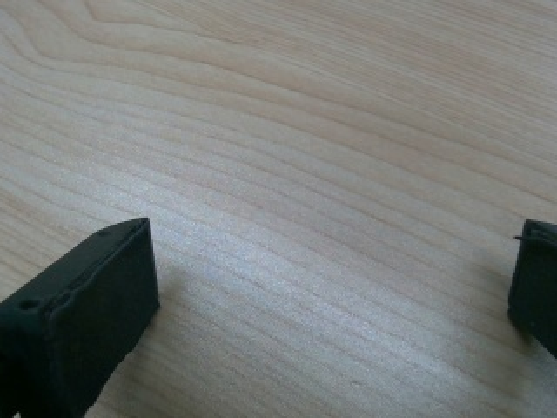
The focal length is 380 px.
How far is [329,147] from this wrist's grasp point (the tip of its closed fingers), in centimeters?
2.7

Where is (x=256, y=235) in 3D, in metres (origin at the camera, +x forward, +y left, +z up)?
(0.109, 0.006, -0.008)

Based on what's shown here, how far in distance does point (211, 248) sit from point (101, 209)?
3.6cm

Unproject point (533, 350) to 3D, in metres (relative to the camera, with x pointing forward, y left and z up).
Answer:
(0.091, -0.064, -0.036)

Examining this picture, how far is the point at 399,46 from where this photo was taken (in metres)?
0.138

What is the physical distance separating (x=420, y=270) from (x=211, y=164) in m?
0.070

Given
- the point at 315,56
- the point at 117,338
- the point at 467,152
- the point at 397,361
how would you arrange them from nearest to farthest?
1. the point at 117,338
2. the point at 397,361
3. the point at 467,152
4. the point at 315,56

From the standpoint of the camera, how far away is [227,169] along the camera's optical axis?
0.389 ft

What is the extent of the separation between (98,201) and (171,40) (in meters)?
0.069

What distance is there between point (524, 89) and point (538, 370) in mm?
91

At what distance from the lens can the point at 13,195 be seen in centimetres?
11.9

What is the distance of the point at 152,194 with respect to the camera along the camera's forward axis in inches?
4.59

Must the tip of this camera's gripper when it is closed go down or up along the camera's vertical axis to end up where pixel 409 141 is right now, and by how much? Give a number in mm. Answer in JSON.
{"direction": "up", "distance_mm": 28}

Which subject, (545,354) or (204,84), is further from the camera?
(204,84)

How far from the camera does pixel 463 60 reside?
13.3cm

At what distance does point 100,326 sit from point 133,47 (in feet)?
0.376

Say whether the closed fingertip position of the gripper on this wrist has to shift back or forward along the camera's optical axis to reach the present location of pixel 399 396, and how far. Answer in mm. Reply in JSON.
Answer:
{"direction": "back", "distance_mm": 23}

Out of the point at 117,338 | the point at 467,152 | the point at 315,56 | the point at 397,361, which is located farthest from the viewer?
the point at 315,56

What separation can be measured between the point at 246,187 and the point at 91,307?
61 mm

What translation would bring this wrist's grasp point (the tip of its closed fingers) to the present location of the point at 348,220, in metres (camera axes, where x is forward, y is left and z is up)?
(-0.003, -0.006, 0.003)

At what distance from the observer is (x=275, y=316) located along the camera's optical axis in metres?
0.099

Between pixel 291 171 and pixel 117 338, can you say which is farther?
pixel 291 171

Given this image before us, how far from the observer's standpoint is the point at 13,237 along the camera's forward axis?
11.3cm

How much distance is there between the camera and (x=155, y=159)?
0.122 m

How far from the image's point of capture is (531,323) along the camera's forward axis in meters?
0.076

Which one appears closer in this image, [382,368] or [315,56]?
[382,368]

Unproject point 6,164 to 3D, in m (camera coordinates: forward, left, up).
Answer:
(0.124, 0.087, 0.014)
